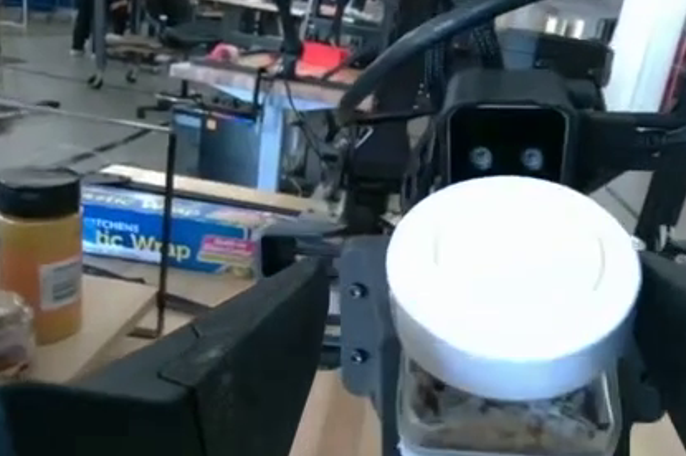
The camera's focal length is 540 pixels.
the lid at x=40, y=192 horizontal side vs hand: left
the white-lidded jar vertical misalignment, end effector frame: up 1 centimetre
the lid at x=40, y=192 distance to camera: 33 centimetres
